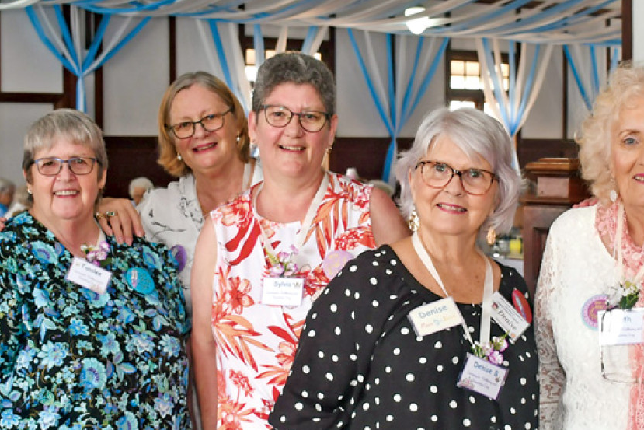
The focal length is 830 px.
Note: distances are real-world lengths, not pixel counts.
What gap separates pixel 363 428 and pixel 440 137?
69 cm

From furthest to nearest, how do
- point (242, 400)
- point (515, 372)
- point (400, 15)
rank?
point (400, 15), point (242, 400), point (515, 372)

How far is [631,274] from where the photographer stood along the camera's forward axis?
2.16 metres

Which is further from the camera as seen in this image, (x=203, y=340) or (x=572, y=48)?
(x=572, y=48)

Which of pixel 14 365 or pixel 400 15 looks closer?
pixel 14 365

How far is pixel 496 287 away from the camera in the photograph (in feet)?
6.61

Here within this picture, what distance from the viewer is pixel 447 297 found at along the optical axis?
1.87 metres

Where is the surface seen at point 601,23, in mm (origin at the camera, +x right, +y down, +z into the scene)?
(4688, -3205, 13930)

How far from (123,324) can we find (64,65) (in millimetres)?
9485

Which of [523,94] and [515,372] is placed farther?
[523,94]

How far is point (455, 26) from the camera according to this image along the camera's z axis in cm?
1243

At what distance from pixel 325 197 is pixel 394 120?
1114cm

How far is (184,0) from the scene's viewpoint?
10.2 metres

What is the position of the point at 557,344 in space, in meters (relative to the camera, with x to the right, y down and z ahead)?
(0.63, 0.35, 2.24)

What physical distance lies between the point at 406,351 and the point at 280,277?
54cm

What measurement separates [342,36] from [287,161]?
11.3 m

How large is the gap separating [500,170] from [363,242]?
1.57ft

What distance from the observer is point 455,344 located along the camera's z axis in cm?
183

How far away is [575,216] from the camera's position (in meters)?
2.31

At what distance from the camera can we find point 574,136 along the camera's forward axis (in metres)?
2.56

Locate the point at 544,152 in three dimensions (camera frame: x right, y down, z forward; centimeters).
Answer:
(414, -117, 1551)

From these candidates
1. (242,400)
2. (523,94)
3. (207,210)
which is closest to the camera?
(242,400)

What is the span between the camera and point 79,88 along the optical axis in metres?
11.1
